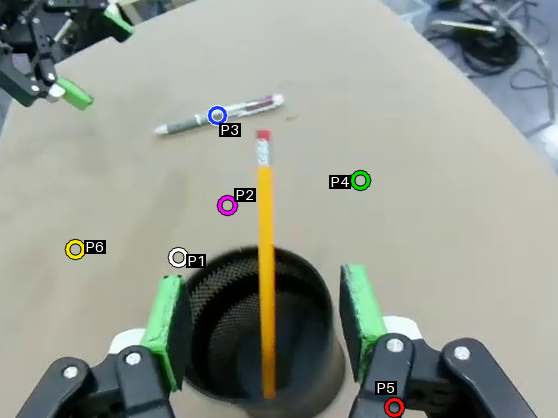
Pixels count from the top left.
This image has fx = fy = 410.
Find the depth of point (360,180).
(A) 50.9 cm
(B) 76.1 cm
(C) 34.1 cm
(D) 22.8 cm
C

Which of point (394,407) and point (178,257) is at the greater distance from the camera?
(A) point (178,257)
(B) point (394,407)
A

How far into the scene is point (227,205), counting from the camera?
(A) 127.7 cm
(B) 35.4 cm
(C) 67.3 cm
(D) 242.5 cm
B

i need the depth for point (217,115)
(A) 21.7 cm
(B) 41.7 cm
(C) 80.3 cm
B

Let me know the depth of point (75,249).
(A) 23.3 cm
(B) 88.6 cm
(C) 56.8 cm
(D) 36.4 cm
D

